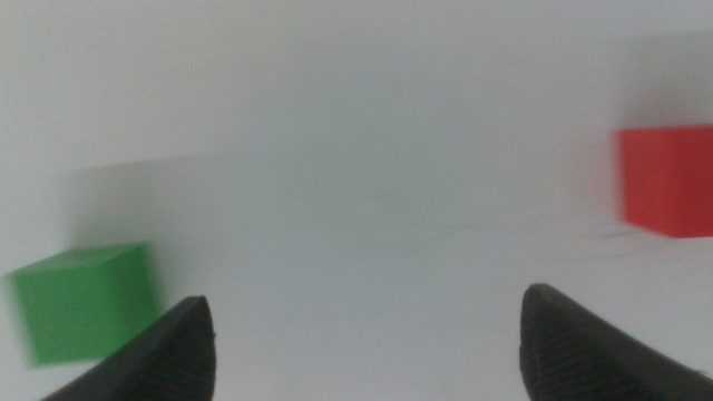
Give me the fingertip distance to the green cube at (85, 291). I estimate 0.187 m.
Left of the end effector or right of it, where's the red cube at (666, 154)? For the red cube at (666, 154), it's right.
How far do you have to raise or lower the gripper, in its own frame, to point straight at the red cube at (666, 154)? Move 0.005 m up.
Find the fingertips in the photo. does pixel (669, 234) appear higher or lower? Pixel (669, 234) is higher in the photo.
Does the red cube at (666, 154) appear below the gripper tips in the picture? No.
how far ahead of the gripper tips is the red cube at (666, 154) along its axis It's 0.121 m.
